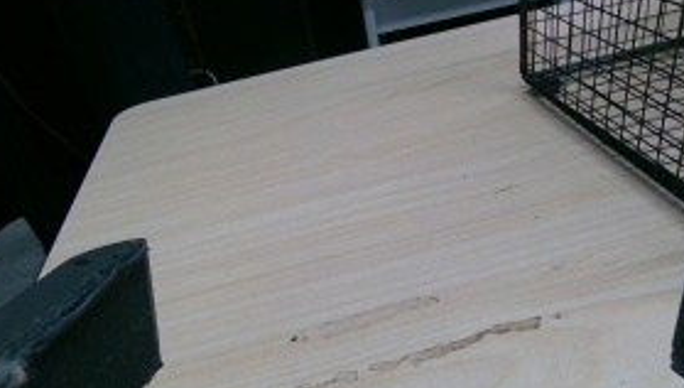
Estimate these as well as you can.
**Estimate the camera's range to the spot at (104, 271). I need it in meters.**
0.075

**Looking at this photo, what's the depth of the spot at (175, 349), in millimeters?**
201

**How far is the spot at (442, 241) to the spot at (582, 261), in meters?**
0.056

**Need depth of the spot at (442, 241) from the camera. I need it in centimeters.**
22.4

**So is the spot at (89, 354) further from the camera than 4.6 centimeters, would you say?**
Yes

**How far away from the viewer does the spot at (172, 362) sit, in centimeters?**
19.6

